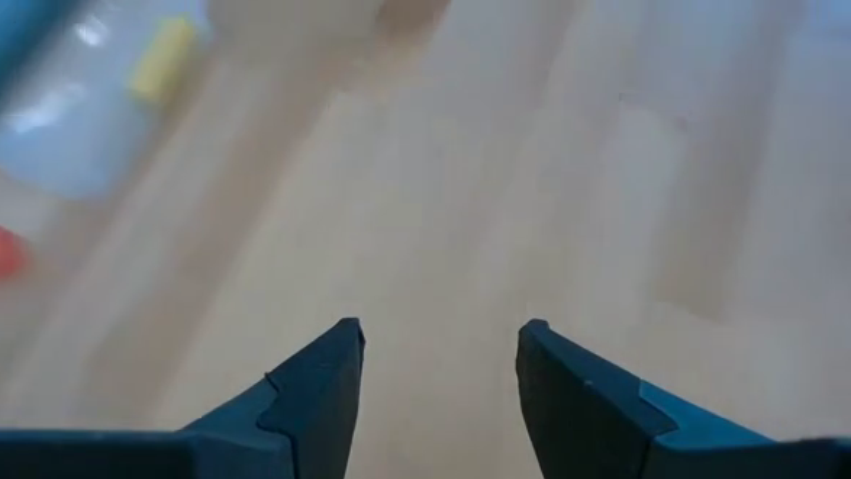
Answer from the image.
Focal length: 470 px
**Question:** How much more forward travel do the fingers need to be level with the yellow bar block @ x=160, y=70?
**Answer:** 270 mm

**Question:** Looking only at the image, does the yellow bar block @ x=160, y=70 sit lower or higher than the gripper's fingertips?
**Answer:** higher

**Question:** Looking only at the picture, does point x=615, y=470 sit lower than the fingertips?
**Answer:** yes

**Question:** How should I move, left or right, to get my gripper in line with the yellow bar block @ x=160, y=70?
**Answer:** left

